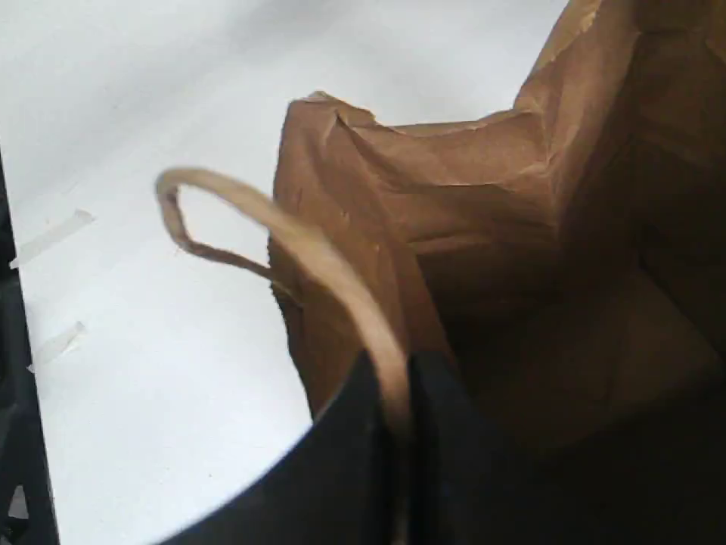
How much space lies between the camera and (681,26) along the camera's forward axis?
24.6 cm

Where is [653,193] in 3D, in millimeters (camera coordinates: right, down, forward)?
(147, -40, 342)

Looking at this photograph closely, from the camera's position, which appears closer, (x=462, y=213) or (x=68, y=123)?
(x=462, y=213)

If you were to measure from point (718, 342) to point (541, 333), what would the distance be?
99 millimetres

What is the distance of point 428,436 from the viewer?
3.57 inches

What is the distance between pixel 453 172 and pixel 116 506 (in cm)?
35.0

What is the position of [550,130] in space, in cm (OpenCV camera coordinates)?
(7.3, -5.5, 26.3)

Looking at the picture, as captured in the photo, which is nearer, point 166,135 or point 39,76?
point 166,135

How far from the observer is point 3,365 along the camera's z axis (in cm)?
55.3

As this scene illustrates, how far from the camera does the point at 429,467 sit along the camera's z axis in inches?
3.42

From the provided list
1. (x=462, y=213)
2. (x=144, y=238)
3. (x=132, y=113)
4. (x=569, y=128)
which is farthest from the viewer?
(x=132, y=113)

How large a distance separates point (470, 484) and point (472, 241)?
0.26m

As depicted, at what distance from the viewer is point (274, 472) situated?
79 millimetres

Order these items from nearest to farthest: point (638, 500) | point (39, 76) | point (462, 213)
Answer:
point (462, 213)
point (638, 500)
point (39, 76)

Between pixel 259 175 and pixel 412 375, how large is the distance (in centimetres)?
49.7

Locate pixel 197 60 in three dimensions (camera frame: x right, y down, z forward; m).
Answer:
(-0.163, -0.210, 0.682)

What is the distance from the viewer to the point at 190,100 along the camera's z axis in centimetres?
65.7

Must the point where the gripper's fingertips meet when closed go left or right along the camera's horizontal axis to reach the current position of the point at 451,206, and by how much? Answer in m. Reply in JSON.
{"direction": "right", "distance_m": 0.031}

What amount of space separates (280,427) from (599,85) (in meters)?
0.31

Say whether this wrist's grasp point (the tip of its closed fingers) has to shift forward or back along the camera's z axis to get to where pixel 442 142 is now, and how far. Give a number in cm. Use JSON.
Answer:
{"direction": "forward", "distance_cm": 14.3}

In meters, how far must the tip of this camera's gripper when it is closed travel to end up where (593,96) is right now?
0.19

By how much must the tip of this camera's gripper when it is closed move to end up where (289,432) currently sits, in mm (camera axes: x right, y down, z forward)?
(-55, 82, 344)

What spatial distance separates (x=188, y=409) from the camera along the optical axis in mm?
501

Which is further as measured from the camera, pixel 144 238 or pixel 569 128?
pixel 144 238

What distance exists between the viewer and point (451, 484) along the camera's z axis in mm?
75

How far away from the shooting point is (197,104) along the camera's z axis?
2.140ft

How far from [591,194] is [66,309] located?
44.3cm
